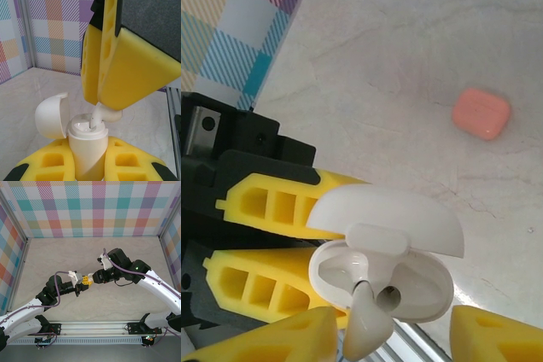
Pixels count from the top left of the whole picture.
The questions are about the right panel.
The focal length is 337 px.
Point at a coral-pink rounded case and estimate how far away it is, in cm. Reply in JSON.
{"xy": [481, 113], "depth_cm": 34.7}
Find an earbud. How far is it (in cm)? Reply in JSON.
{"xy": [365, 328], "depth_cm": 9.1}
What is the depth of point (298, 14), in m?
0.569
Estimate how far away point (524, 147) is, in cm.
33.9
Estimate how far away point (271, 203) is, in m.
0.117
